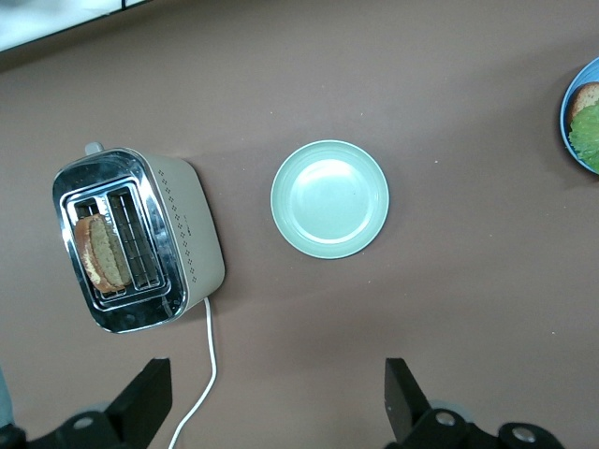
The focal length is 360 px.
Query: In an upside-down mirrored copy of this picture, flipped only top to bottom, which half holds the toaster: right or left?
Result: Left.
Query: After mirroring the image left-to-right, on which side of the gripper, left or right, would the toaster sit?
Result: Right.
